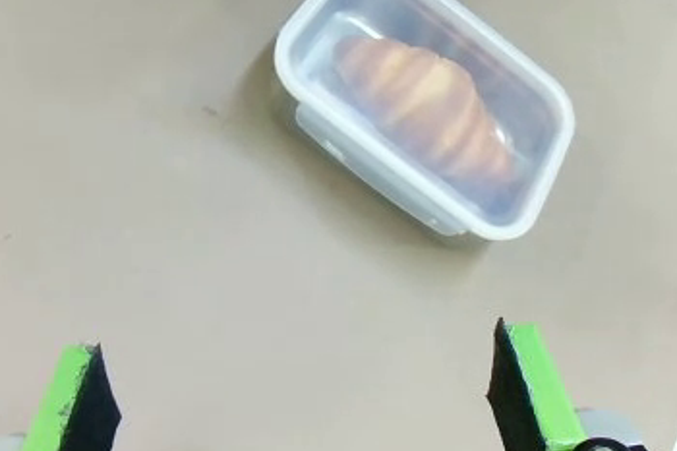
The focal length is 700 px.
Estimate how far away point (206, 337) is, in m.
0.387
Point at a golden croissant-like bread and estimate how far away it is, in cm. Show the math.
Pixel: (416, 95)
Opposite edges: (360, 37), (503, 180)
Apparent size = √((503 − 360)² + (180 − 37)²) = 202 px
Real size ≈ 13.4 cm
Distance = focal length × real size / apparent size = 700 × 13.4 / 202 = 46.4 cm
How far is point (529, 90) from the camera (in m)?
0.451
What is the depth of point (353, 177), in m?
0.450
